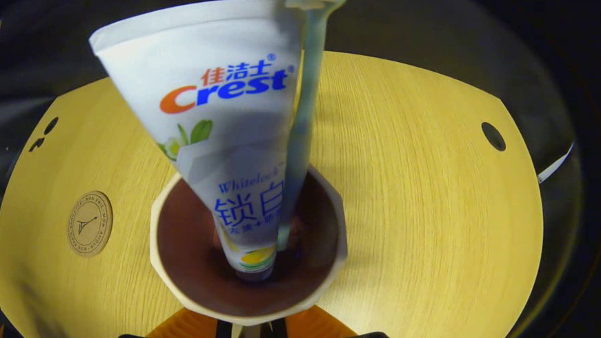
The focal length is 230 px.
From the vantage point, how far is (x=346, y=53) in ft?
1.00

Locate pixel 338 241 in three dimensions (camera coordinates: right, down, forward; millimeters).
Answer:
(17, 33, 86)

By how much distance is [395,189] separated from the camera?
200 millimetres

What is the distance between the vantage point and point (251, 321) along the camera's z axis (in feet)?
0.23

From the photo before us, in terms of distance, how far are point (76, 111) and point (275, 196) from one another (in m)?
0.49

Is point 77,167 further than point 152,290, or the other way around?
point 77,167

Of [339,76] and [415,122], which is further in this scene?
[339,76]

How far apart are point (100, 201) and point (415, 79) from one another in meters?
0.47

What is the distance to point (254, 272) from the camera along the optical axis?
0.10 metres

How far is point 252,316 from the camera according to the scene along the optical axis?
0.07 meters

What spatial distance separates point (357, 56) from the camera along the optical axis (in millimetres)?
303

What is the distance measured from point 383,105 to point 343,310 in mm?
248

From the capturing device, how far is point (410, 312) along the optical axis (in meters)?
0.14

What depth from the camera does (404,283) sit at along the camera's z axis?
0.16m

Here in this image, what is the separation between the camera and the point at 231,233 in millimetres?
75

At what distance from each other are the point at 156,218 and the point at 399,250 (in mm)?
189

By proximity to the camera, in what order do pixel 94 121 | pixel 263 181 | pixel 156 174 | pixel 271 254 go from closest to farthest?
1. pixel 263 181
2. pixel 271 254
3. pixel 156 174
4. pixel 94 121

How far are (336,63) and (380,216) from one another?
0.795ft

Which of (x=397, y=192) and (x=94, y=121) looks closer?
(x=397, y=192)

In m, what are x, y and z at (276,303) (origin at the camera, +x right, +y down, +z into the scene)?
(-0.007, 0.069, 0.084)

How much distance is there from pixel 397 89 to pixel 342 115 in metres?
0.11

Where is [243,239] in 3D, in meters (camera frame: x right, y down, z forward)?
(-0.021, 0.031, 0.079)

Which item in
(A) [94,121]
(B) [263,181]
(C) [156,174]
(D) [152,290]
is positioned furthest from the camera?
(A) [94,121]
